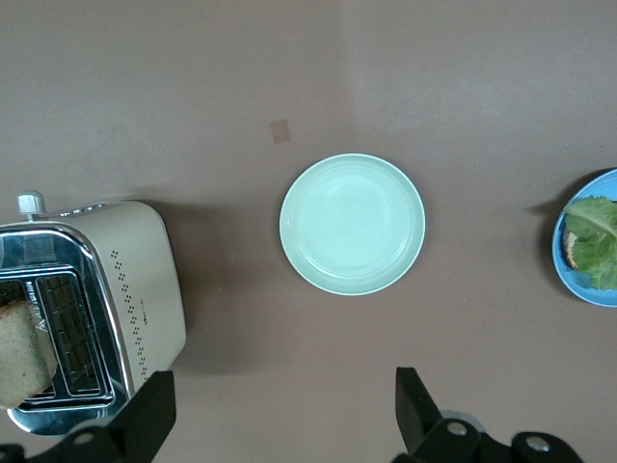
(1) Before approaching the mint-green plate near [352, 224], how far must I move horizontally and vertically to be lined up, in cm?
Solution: right 6.7, up 4.6
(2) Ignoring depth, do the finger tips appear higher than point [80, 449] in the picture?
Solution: yes
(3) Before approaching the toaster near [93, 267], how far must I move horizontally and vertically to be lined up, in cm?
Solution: left 21.2, up 1.1
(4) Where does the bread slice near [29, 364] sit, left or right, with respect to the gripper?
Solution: left
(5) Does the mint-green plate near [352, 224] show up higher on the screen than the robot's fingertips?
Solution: yes
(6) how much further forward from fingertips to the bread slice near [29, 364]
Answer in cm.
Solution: 22.5
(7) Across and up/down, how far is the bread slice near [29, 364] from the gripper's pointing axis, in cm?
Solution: left 29.3, down 9.6
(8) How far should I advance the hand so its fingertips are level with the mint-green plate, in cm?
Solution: 36.9
